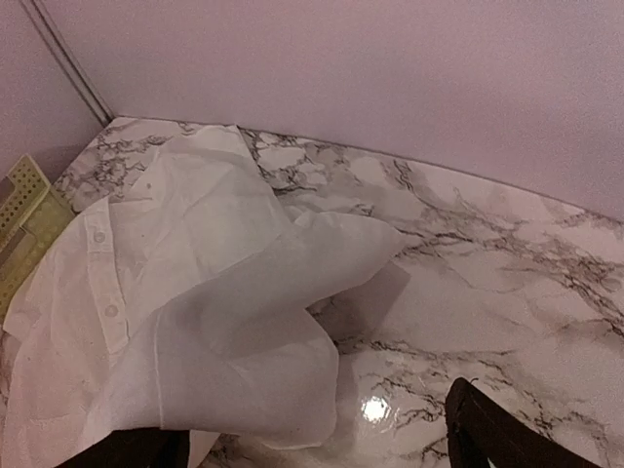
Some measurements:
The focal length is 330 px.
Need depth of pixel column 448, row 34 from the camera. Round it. roughly 19 centimetres
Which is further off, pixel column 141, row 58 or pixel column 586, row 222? pixel column 141, row 58
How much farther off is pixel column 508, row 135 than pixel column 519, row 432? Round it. roughly 17 centimetres
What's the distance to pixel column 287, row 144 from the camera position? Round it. roughly 37 centimetres
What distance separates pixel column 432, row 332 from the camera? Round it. roughly 21 centimetres
